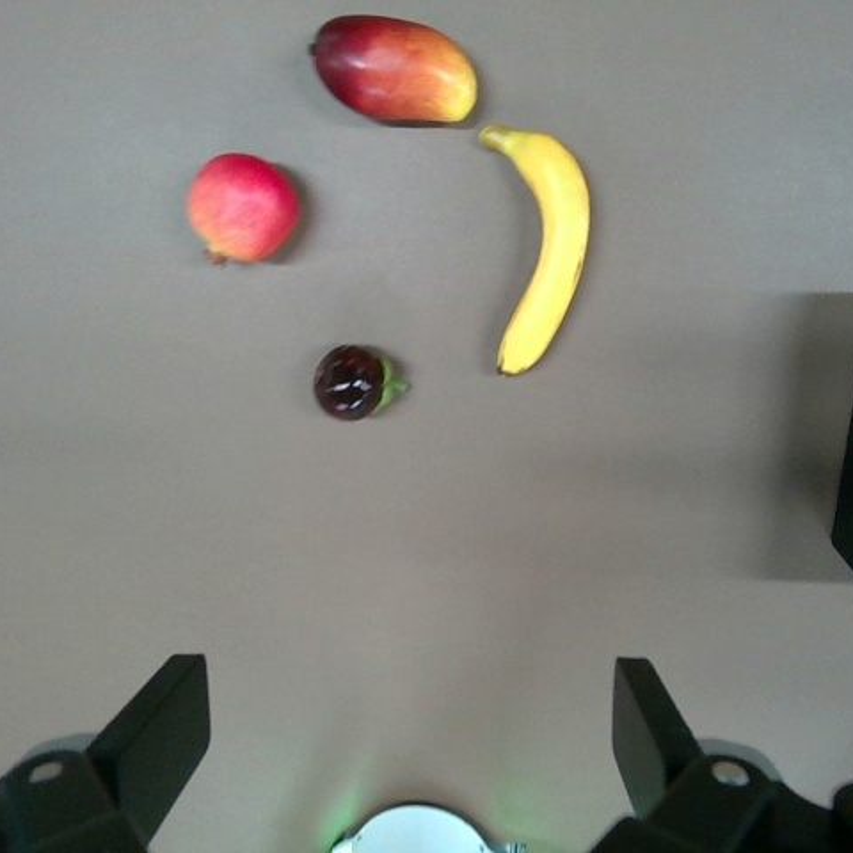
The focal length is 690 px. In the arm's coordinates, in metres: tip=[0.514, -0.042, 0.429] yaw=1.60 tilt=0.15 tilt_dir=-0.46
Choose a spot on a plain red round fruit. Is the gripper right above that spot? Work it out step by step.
Plain red round fruit: pixel (240, 199)
Going straight down, the gripper lands at: (478, 393)
Offset right in the image ≈ -0.169 m
Offset up in the image ≈ 0.155 m
Image right, in the arm's axes = (cos(yaw), sin(yaw)) = (cos(1.60), sin(1.60)) = (-0.029, 1.000)
Image up, in the arm's axes = (-sin(yaw), cos(yaw)) = (-1.000, -0.029)
Move = offset right × image right + offset up × image up = -0.169 × (-0.029, 1.000) + 0.155 × (-1.000, -0.029) = (-0.150, -0.173) m
Target = tip + move = (0.514, -0.042) + (-0.150, -0.173) = (0.364, -0.215) m
Distance to move = √((-0.150)² + (-0.173)²) = 0.229 m
Lined up (within 0.02 m)? 0.229 ≥ 0.02, so no
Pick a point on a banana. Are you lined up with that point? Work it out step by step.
Banana: pixel (548, 167)
Going straight down, the gripper lands at: (478, 393)
Offset right in the image ≈ 0.054 m
Offset up in the image ≈ 0.175 m
Image right, in the arm's axes = (cos(yaw), sin(yaw)) = (cos(1.60), sin(1.60)) = (-0.029, 1.000)
Image up, in the arm's axes = (-sin(yaw), cos(yaw)) = (-1.000, -0.029)
Move = offset right × image right + offset up × image up = 0.054 × (-0.029, 1.000) + 0.175 × (-1.000, -0.029) = (-0.177, 0.049) m
Target = tip + move = (0.514, -0.042) + (-0.177, 0.049) = (0.337, 0.007) m
Distance to move = √((-0.177)² + 0.049²) = 0.184 m
Lined up (within 0.02 m)? 0.184 ≥ 0.02, so no
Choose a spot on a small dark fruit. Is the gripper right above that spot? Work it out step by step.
Small dark fruit: pixel (359, 382)
Going straight down, the gripper lands at: (478, 393)
Offset right in the image ≈ -0.092 m
Offset up in the image ≈ 0.017 m
Image right, in the arm's axes = (cos(yaw), sin(yaw)) = (cos(1.60), sin(1.60)) = (-0.029, 1.000)
Image up, in the arm's axes = (-sin(yaw), cos(yaw)) = (-1.000, -0.029)
Move = offset right × image right + offset up × image up = -0.092 × (-0.029, 1.000) + 0.017 × (-1.000, -0.029) = (-0.014, -0.092) m
Target = tip + move = (0.514, -0.042) + (-0.014, -0.092) = (0.500, -0.134) m
Distance to move = √((-0.014)² + (-0.092)²) = 0.093 m
Lined up (within 0.02 m)? 0.093 ≥ 0.02, so no
